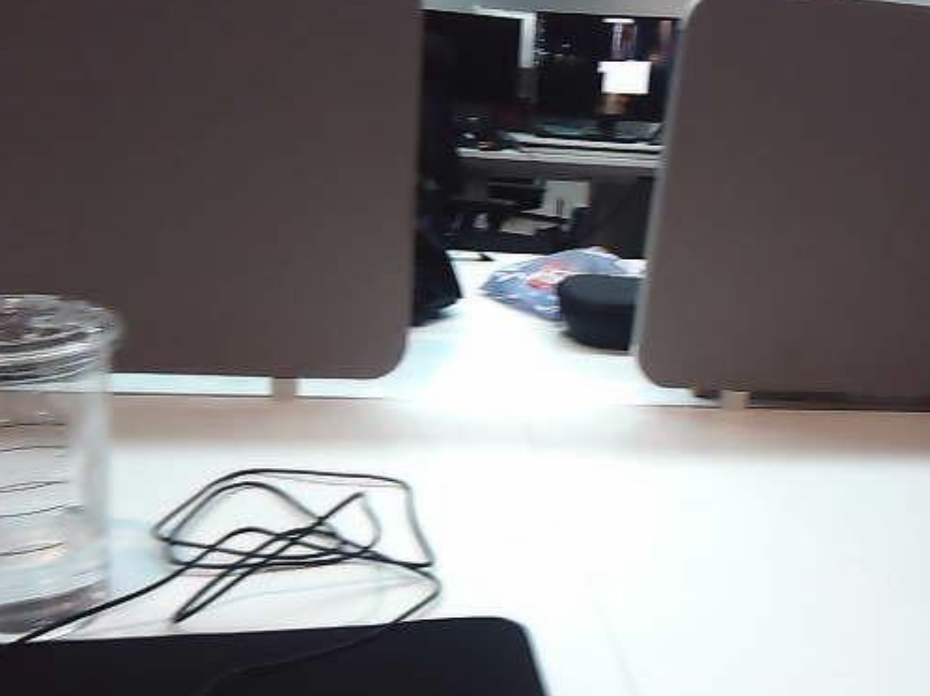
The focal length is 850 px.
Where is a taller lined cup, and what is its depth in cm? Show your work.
Location: (8, 463)
Endpoints: (13, 295), (13, 633)
Apparent span = 633 - 295 = 338 px
Actual span ~ 15.5 cm
Distance = focal length * actual span / apparent span = 850 * 15.5 / 338 = 39.0 cm
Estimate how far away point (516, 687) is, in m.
0.387
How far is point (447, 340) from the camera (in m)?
0.934
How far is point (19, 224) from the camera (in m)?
0.630
